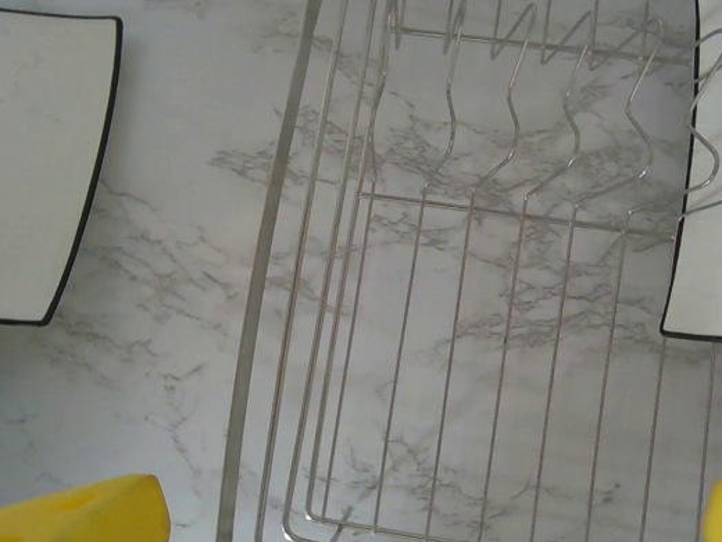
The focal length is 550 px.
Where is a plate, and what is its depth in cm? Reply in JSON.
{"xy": [53, 66], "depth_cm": 38.1}
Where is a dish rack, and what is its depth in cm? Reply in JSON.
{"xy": [474, 434], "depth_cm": 33.9}
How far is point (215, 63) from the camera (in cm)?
37.4
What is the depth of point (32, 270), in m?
0.367
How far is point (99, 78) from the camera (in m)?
0.378
